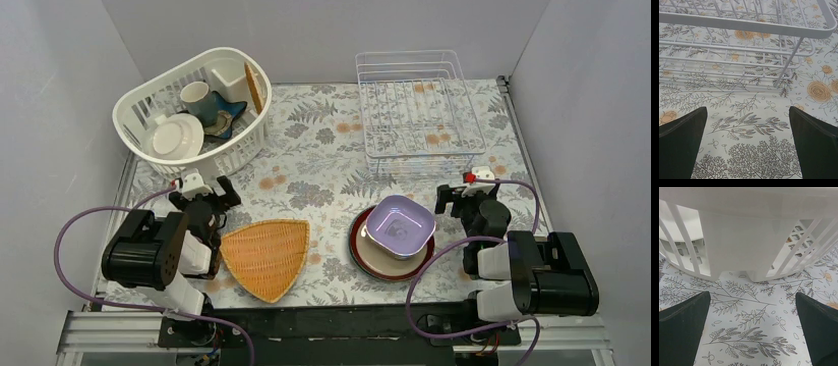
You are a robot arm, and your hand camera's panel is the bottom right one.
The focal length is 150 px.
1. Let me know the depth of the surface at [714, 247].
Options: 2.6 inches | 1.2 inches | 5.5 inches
5.5 inches
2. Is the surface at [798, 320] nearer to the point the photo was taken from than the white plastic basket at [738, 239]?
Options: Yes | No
No
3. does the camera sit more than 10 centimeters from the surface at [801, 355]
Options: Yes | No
Yes
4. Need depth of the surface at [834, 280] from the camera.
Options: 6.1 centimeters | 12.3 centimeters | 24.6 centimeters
24.6 centimeters
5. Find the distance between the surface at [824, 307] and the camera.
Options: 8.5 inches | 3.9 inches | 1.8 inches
3.9 inches
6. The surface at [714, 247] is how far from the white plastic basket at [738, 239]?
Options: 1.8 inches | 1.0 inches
1.0 inches
